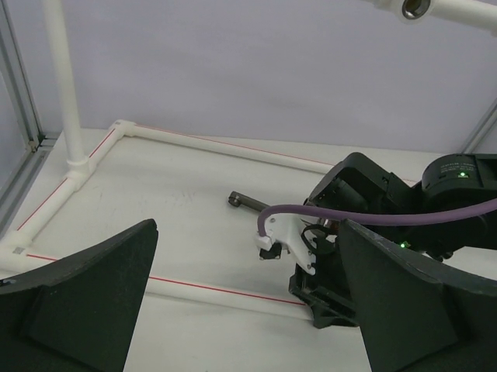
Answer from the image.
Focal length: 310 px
To bring the tool in line with the white pipe at pixel 64,60, nudge it left.
From the viewpoint of this photo, the white pipe at pixel 64,60 is 41 centimeters away.
